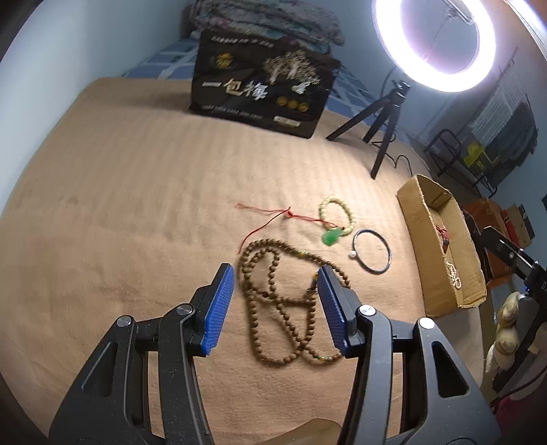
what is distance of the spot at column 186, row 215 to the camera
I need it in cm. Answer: 22.2 cm.
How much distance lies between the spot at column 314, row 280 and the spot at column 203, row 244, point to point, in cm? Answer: 12.8 cm.
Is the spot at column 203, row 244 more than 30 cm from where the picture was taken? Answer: No.
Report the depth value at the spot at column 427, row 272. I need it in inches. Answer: 10.3 in.
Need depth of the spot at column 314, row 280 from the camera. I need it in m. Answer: 0.227 m.
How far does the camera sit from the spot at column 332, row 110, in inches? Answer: 21.3 in.
